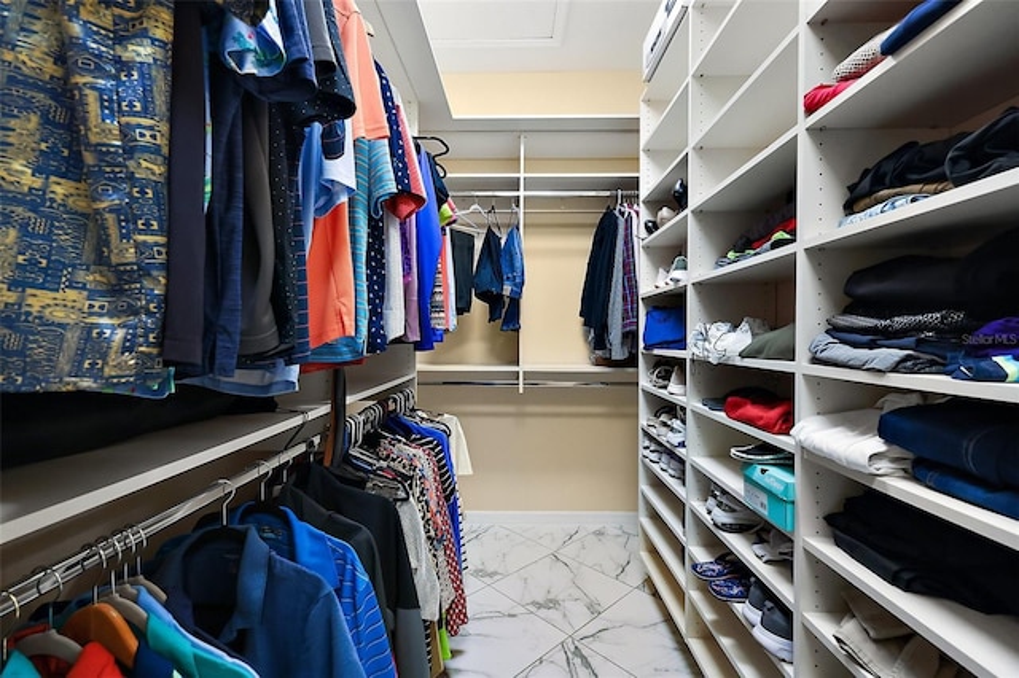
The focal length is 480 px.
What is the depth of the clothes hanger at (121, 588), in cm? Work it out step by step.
Opposite edges: (124, 530), (137, 635)
True size: about 14.3 cm
Apparent size = sqrt((137 - 124)^2 + (635 - 530)^2) = 106 px
Depth = focal length * true size / apparent size = 480 * 14.3 / 106 = 64.8 cm
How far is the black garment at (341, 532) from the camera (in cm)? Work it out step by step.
Opposite edges: (281, 487), (394, 624)
True size: about 39.1 cm
Apparent size = sqrt((394 - 281)^2 + (624 - 487)^2) = 178 px
Depth = focal length * true size / apparent size = 480 * 39.1 / 178 = 105.4 cm
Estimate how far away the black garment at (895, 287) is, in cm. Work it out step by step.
Opposite edges: (844, 283), (959, 283)
True size: about 21.4 cm
Apparent size = 959 - 844 = 115 px
Depth = focal length * true size / apparent size = 480 * 21.4 / 115 = 89.3 cm
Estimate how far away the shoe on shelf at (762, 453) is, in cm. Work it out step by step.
Opposite edges: (729, 452), (793, 454)
True size: about 17.5 cm
Apparent size = sqrt((793 - 729)^2 + (454 - 452)^2) = 64 px
Depth = focal length * true size / apparent size = 480 * 17.5 / 64 = 131.2 cm
